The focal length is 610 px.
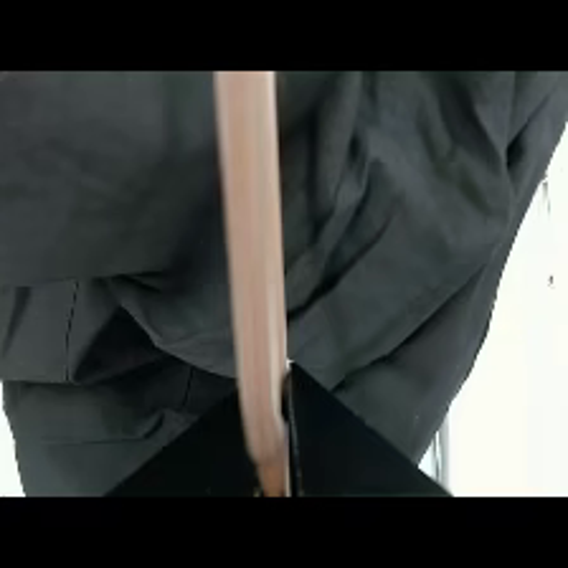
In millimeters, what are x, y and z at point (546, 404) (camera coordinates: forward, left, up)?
(381, -176, -69)

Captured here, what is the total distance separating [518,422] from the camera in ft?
1.238

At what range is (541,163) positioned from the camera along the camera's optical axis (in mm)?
238

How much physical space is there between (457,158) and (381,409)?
105mm

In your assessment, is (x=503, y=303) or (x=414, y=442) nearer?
(x=414, y=442)

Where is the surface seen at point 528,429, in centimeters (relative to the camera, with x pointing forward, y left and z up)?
(37.8, -16.4, -8.5)

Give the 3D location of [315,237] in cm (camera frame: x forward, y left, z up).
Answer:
(20.1, -1.7, 1.9)

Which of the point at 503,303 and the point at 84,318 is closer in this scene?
the point at 84,318

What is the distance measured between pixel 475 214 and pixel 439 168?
0.069 feet

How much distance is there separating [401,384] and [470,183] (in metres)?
0.085

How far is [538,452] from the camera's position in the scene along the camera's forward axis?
1.240 ft

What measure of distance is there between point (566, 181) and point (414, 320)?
228 millimetres

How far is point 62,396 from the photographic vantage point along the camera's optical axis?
322 mm

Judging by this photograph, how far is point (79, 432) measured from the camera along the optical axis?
32.7 centimetres

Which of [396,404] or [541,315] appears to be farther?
[541,315]

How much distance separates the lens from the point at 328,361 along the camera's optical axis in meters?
0.223

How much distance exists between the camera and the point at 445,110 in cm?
21.2

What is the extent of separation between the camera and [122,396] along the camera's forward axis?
1.084 ft

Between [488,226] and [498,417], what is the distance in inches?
7.68

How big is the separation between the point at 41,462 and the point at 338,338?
0.196 metres

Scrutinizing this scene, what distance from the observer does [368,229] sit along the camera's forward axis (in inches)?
8.30
